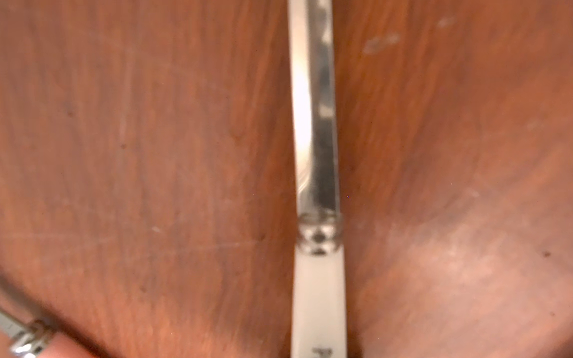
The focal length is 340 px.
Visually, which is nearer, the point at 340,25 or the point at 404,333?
the point at 340,25

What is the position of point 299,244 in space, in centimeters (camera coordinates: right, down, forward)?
(0.3, 1.2, 6.6)

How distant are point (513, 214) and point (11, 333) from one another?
0.124 meters

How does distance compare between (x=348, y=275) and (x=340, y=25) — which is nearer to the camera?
(x=340, y=25)

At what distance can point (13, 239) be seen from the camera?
0.083m

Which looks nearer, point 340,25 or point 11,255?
point 340,25

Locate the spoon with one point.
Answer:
(313, 110)

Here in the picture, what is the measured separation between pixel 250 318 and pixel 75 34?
0.212ft

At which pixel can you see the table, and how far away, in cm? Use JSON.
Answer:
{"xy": [548, 85], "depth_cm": 4.6}

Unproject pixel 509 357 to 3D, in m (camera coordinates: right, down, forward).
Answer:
(0.055, 0.041, 0.076)

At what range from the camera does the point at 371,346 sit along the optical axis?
8.3 cm

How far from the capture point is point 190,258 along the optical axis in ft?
0.253

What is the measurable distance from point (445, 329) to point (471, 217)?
0.102 feet

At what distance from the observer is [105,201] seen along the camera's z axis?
0.239ft

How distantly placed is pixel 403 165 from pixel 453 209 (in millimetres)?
13

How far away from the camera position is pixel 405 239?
6.4cm

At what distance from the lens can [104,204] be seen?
7.3 centimetres

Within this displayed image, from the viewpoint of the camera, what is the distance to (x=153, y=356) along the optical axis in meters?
0.100

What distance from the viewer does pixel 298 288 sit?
71 millimetres
